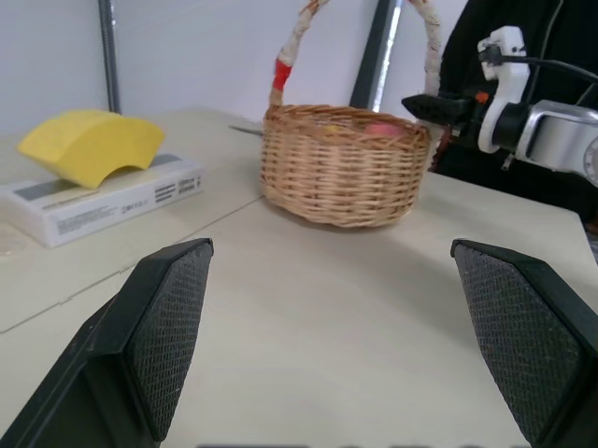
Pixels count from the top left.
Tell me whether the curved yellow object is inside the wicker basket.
No, it is resting on the white box.

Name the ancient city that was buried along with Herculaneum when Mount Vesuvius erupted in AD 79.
Pompeii

How far is point column 147, row 201 from point column 315, row 258? In meters, please. No need to be exact.
0.19

Depth-wise, the basket located at column 342, row 173 or point column 509, row 299: which comes first?
point column 509, row 299

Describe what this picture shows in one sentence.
A gripper's two dark fingers frame a pale tabletop holding a wicker basket and a white box with a curved yellow object on it, while another robot arm reaches in at the right.

